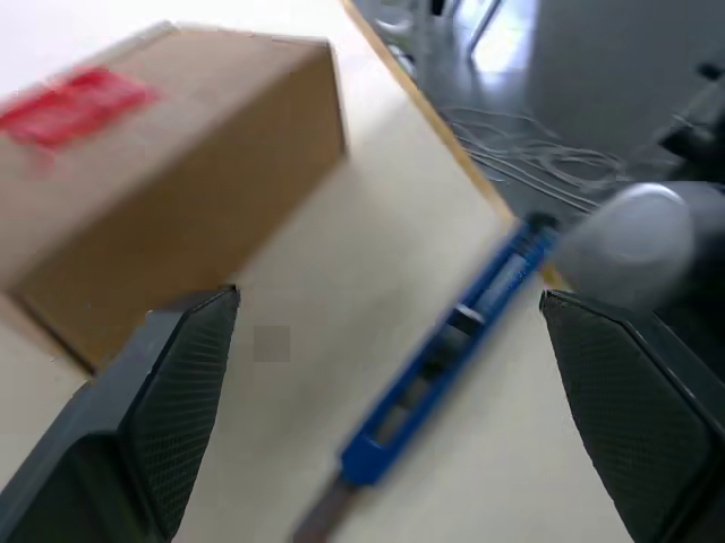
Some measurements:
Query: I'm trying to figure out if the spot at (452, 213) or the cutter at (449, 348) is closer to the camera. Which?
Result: the cutter at (449, 348)
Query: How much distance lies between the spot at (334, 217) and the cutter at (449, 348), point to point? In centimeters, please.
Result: 8.3 centimeters
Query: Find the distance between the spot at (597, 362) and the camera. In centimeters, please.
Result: 7.9 centimeters
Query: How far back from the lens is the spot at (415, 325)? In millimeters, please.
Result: 158 millimeters
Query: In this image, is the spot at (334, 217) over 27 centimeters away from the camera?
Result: no
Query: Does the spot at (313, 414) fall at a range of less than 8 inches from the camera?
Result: yes
